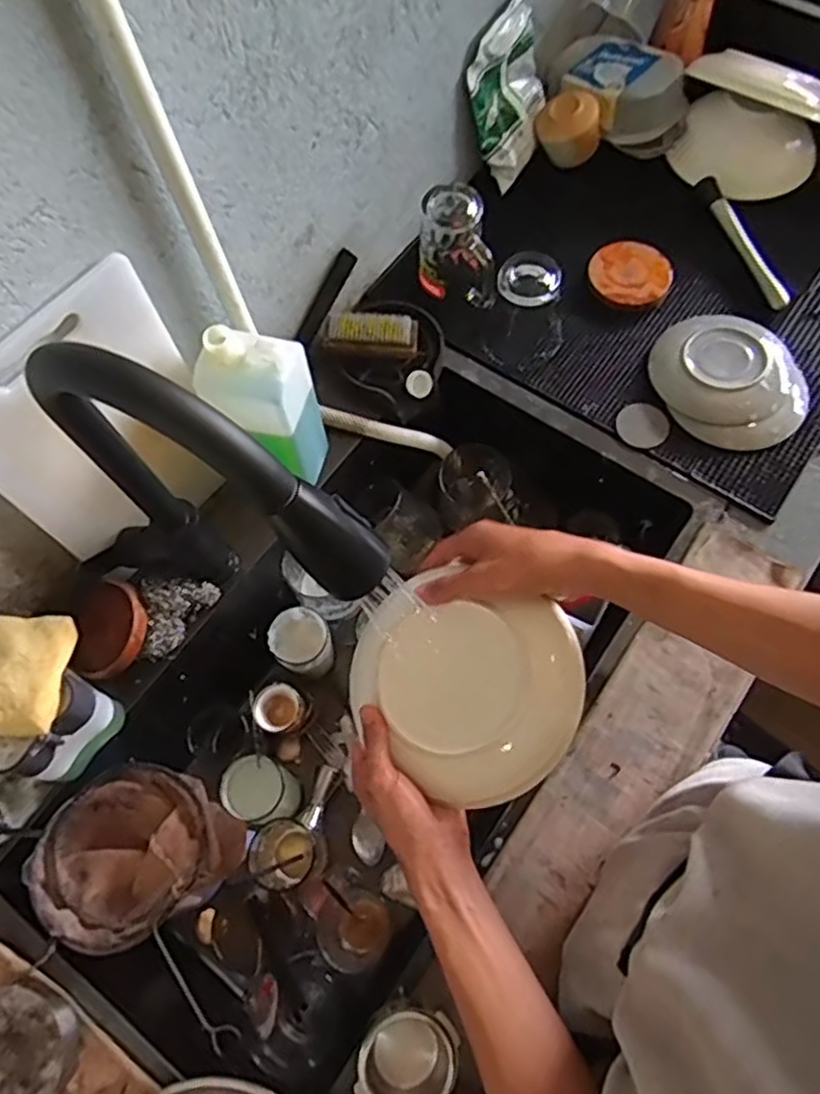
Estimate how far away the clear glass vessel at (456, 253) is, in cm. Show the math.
Edges: (468, 185), (468, 303)
True size ≈ 13.9 cm
Apparent size = 303 − 185 = 118 px
Focal length ≈ 700 px
Depth = focal length × true size ÷ apparent size = 700 × 13.9 ÷ 118 = 82.5 cm
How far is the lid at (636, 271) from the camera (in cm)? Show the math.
Edges: (586, 275), (674, 275)
True size ≈ 10.9 cm
Apparent size = 674 − 586 = 88 px
Depth = focal length × true size ÷ apparent size = 700 × 10.9 ÷ 88 = 86.7 cm
